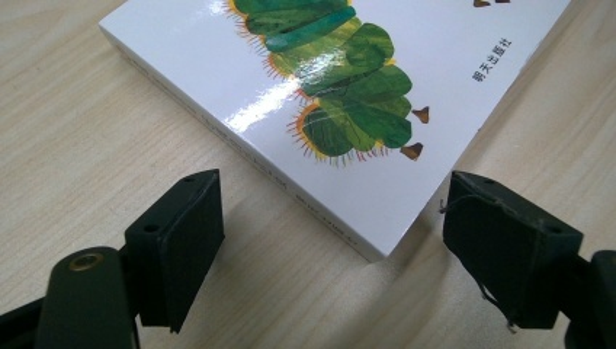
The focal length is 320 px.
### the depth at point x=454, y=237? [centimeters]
About 8.9 cm.

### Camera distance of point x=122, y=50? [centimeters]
About 12.1 cm.

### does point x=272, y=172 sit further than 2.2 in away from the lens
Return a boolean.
True

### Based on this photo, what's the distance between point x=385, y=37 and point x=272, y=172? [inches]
About 2.6 in.

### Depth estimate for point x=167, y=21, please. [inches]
About 4.6 in.

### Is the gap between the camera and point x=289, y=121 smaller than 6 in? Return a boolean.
True

